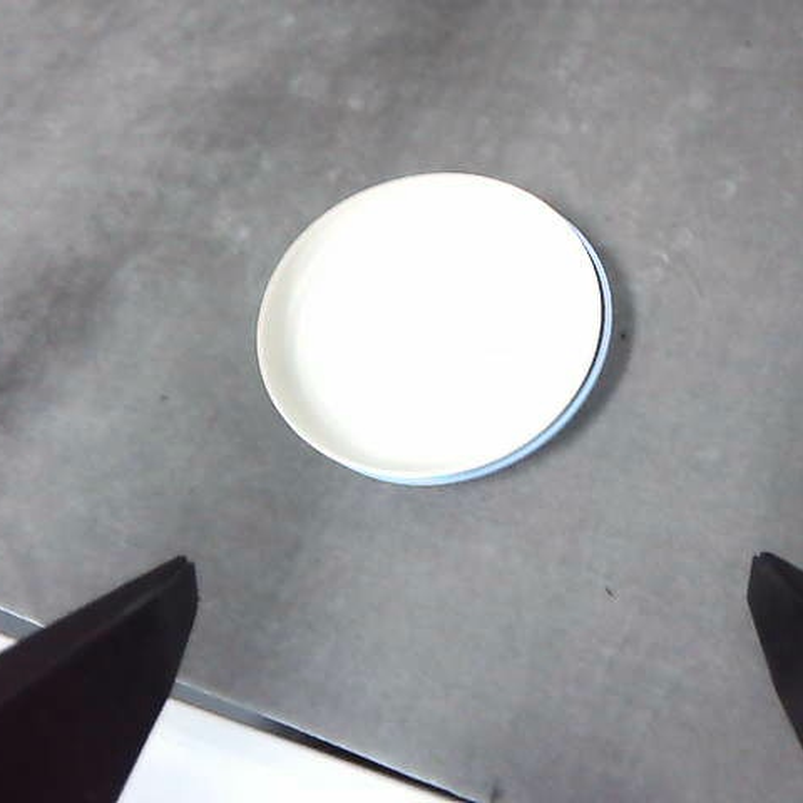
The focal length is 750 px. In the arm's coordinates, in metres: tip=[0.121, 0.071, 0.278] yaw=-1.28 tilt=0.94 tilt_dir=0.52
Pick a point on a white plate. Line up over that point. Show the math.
White plate: at (434, 322)
Spot straight below the gripper: (643, 751)
Gap right in the picture ≈ -0.099 m
Gap up in the picture ≈ 0.241 m
Picture right, in the arm's axes = (cos(yaw), sin(yaw)) = (cos(-1.28), sin(-1.28)) = (0.287, -0.958)
Picture up, in the arm's axes = (-sin(yaw), cos(yaw)) = (0.958, 0.287)
Move = gap right × picture right + gap up × picture up = -0.099 × (0.287, -0.958) + 0.241 × (0.958, 0.287) = (0.202, 0.164) m
Goal = tip + move = (0.121, 0.071) + (0.202, 0.164) = (0.323, 0.235) m
Length of the move = √(0.202² + 0.164²) = 0.260 m
Lined up already (within 0.02 m)? 0.260 ≥ 0.02, so no
